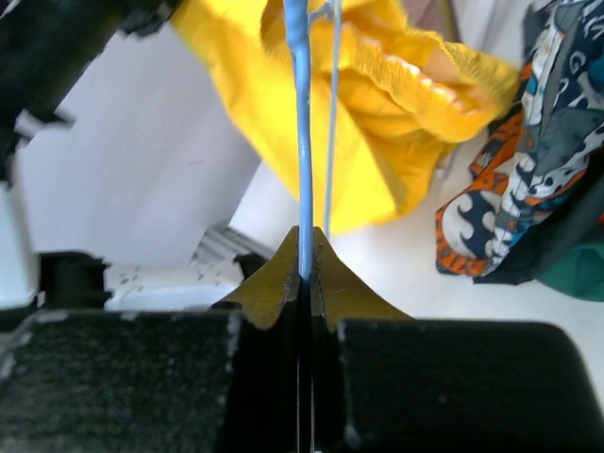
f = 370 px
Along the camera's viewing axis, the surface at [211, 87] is 780 millimeters out.
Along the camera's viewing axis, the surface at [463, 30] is 694 millimeters out.
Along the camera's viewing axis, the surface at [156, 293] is 487 millimeters out.
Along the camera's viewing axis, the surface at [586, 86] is 286 millimeters out.
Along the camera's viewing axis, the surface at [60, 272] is 384 millimeters out.
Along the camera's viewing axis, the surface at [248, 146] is 883 millimeters out.
